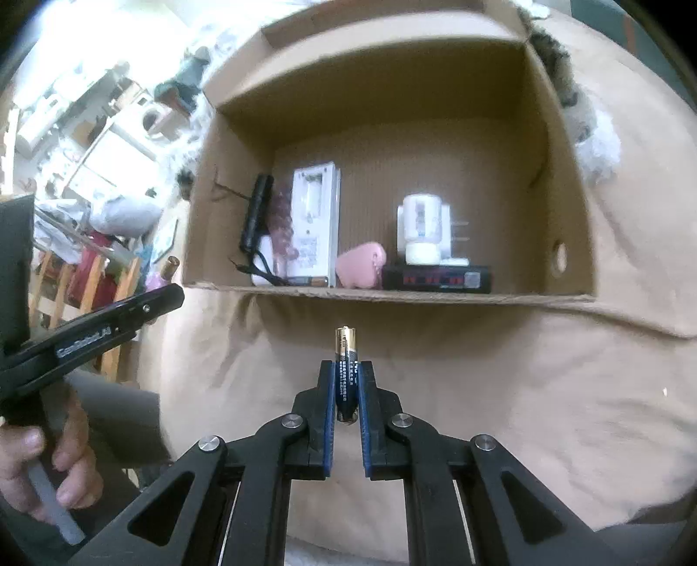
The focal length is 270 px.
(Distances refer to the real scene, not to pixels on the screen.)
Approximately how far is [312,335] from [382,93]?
22.8cm

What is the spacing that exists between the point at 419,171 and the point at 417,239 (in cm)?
9.4

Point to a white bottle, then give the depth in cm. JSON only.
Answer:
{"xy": [420, 227], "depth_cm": 17.1}

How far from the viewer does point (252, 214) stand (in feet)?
0.83

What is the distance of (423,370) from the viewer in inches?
7.59

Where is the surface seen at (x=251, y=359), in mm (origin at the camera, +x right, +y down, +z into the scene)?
(-95, 58, 251)

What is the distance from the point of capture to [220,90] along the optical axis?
194 millimetres

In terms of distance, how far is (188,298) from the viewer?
32.3cm

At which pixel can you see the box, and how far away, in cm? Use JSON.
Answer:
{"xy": [417, 296], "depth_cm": 13.2}

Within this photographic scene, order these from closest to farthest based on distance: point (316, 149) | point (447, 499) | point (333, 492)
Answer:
point (447, 499) → point (333, 492) → point (316, 149)

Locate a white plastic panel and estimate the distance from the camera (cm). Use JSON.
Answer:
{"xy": [315, 217], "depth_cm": 24.1}

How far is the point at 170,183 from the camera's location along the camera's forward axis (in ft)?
1.11

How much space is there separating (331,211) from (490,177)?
15.0 centimetres

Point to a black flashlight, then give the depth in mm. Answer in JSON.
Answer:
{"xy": [255, 213], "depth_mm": 254}

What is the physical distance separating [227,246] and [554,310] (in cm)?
29.6

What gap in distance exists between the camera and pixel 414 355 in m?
0.20

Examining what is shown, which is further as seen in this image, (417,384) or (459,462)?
(417,384)

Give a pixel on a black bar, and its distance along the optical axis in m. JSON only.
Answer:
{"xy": [435, 278], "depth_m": 0.183}

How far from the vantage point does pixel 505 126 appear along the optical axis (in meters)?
0.18

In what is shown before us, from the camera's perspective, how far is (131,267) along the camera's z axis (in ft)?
3.73

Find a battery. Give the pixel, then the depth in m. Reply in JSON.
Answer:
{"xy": [346, 370], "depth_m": 0.113}

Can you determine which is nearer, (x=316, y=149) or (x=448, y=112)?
(x=448, y=112)

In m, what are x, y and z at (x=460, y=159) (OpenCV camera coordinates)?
(0.104, -0.130, 0.205)
